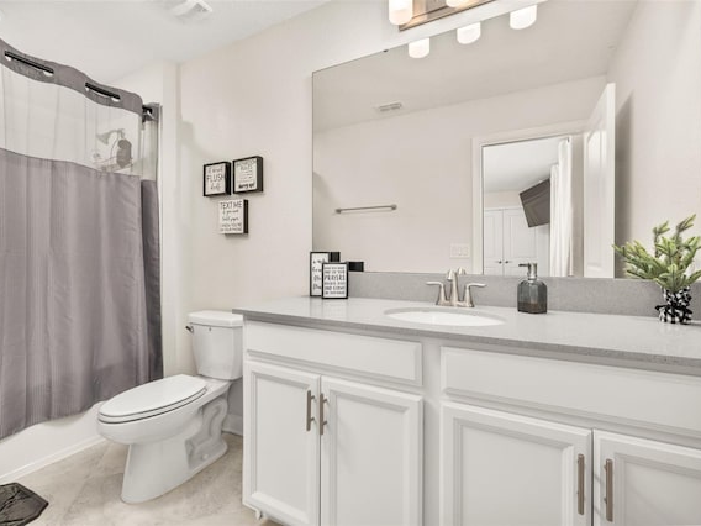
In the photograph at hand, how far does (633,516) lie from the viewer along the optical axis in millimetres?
822

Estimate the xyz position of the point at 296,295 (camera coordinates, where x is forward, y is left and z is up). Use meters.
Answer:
(1.92, 0.29, -0.18)

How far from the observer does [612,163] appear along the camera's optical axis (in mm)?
1286

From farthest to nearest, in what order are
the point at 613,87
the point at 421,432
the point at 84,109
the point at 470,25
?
1. the point at 84,109
2. the point at 470,25
3. the point at 613,87
4. the point at 421,432

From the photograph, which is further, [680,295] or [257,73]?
[257,73]

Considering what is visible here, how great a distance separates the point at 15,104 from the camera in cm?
163

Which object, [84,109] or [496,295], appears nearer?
[496,295]

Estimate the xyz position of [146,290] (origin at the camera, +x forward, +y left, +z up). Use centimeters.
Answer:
(223, 129, -18)

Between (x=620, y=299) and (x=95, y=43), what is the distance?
9.68 ft

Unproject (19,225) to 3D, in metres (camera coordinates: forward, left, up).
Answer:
(1.64, 1.56, 0.18)

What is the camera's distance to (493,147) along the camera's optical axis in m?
1.48

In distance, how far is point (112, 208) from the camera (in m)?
2.01

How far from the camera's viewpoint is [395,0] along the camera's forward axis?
156 cm

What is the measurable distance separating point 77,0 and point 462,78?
1.93 m

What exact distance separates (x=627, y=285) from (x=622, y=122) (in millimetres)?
561

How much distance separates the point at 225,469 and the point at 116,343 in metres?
0.93

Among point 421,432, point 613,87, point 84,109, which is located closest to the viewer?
point 421,432

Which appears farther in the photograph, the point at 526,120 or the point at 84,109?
the point at 84,109

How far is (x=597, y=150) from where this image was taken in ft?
4.30

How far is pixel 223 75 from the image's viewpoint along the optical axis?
7.13ft

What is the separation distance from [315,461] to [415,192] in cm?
115

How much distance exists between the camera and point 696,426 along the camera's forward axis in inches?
30.0

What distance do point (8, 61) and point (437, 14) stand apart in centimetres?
195
